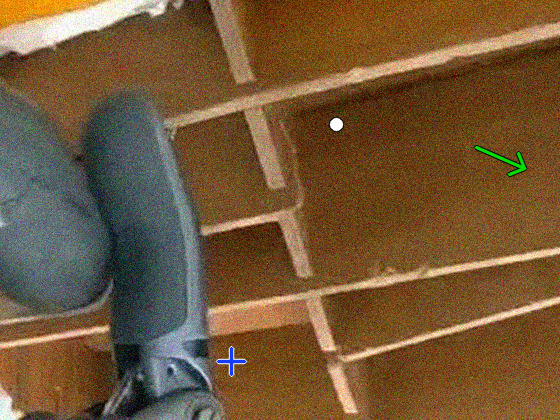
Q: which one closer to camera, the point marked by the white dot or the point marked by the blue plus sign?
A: the point marked by the white dot
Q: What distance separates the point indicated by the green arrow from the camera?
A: 18.1 centimetres
